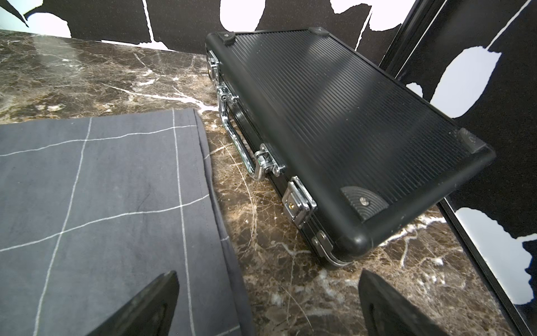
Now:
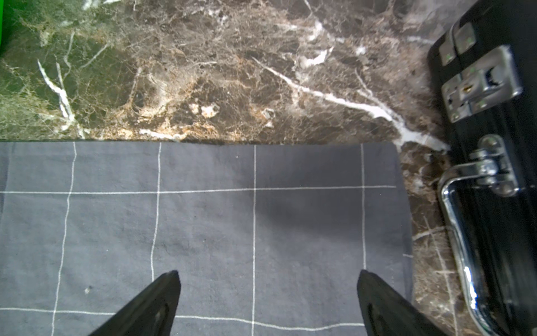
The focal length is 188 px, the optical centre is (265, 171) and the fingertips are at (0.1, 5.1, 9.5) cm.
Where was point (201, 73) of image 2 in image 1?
[54, 90]
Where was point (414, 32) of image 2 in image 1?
[205, 72]
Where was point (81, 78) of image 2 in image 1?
out of view
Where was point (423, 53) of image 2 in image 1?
[210, 79]
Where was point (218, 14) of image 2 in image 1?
[77, 66]
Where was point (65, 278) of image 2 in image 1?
out of view
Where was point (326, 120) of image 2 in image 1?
[153, 105]
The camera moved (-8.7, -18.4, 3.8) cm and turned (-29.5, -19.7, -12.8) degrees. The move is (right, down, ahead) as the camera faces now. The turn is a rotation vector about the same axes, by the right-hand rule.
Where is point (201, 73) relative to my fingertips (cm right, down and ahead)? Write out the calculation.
In image 1: (54, 90)
Lens distortion: small
With the camera's turn undone = (54, 90) rotated by (29.5, 19.7, 12.8) degrees = (137, -69)
Shift in y = -69 − 73 = -142 px
Pixels from centre = -69 − 171 = -240 px
Depth = (focal length × move down − pixels from centre × move ahead) ÷ shift = (188 × (-18.4) − (-240) × 3.8) ÷ (-142) = (-3459.2 − (-912)) ÷ (-142) = -2547.2 ÷ (-142) = 17.9 cm
Right of the camera ≈ -6.2 cm
Down from the camera ≈ -8.8 cm
Offset = (right, down, depth) − fingertips = (-6.2, -8.8, 17.9) − (0.1, 5.1, 9.5) = (-6.3, -13.9, 8.4) cm
Between the fingers? no
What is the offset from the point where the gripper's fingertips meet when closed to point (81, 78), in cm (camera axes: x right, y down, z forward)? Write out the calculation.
In image 1: out of view, so can't triangulate
Depth by eye ≈ 20.0 cm
Right of the camera ≈ -19.6 cm
Down from the camera ≈ -9.2 cm
Offset = (right, down, depth) − fingertips = (-19.6, -9.2, 20.0) − (0.1, 5.1, 9.5) = (-19.7, -14.3, 10.5) cm
Between the fingers? no
